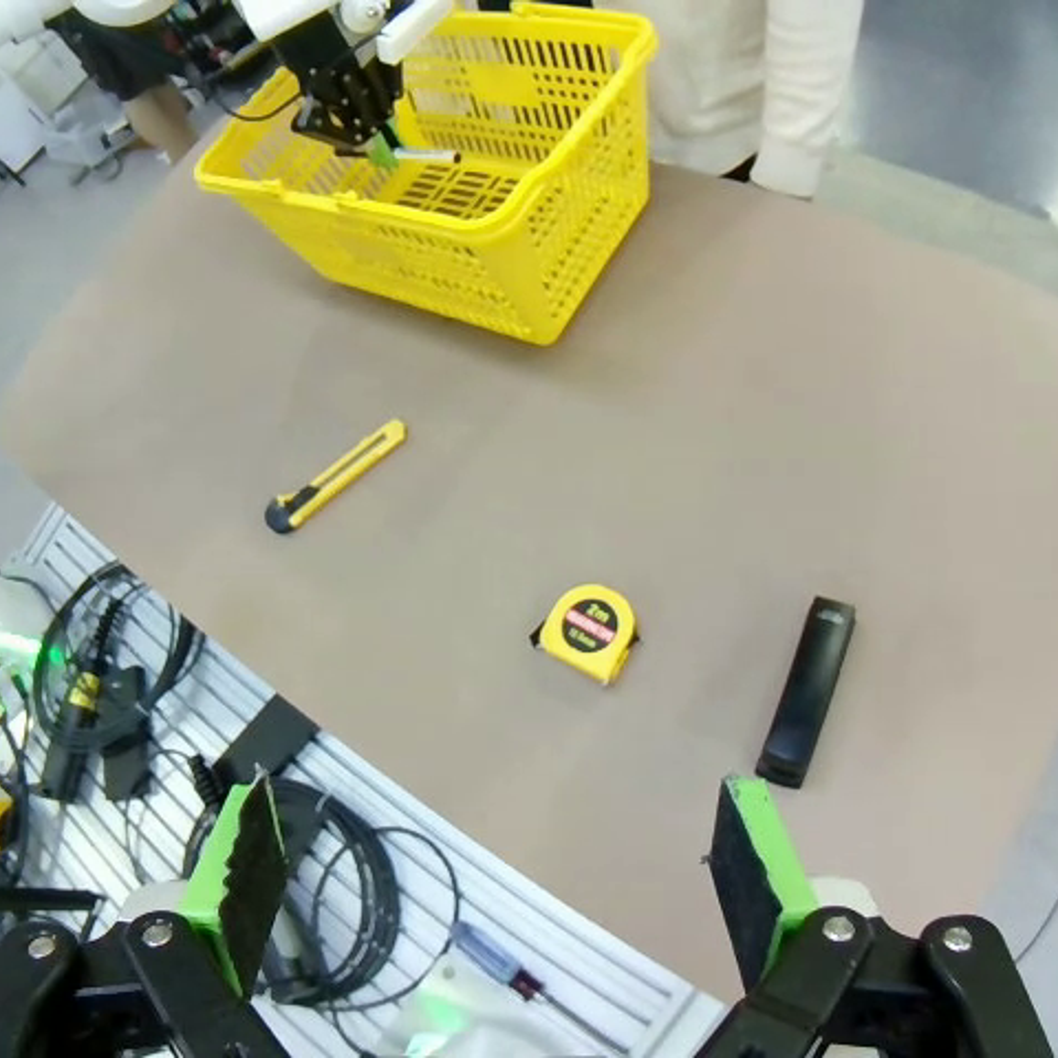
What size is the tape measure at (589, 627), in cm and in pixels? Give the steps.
True size ≈ 5.8 cm
Edges: (569, 665), (611, 590)
Size in pixels = √((611 − 569)² + (665 − 590)²) = 86 px
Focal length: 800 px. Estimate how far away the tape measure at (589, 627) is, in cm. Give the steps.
Distance from the camera = focal length × true size ÷ size in pixels = 800 × 5.8 ÷ 86 = 54.0 cm
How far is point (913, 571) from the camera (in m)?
0.497
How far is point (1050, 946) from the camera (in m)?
1.016
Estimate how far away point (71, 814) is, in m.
0.823
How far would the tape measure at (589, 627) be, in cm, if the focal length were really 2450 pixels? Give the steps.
Distance from the camera = focal length × true size ÷ size in pixels = 2450 × 5.8 ÷ 86 = 165.2 cm
